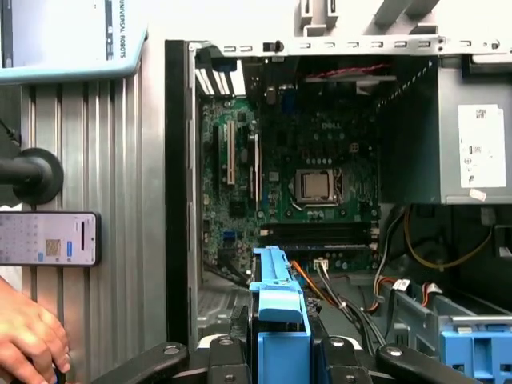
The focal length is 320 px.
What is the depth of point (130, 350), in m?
0.46
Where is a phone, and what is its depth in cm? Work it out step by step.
Position in the image: (59, 238)
Edge pixels: (50, 212), (50, 266)
Size in the image = 266 - 212 = 54 px
Real size ~ 7.7 cm
Depth = focal length * real size / size in the image = 320 * 7.7 / 54 = 45.6 cm
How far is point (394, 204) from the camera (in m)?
0.45
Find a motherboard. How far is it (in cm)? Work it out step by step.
Position in the image: (290, 183)
Edge pixels: (202, 186), (378, 184)
Size in the image = sqrt((378 - 202)**2 + (186 - 184)**2) = 176 px
Real size ~ 24.4 cm
Depth = focal length * real size / size in the image = 320 * 24.4 / 176 = 44.4 cm
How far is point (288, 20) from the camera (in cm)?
45.9
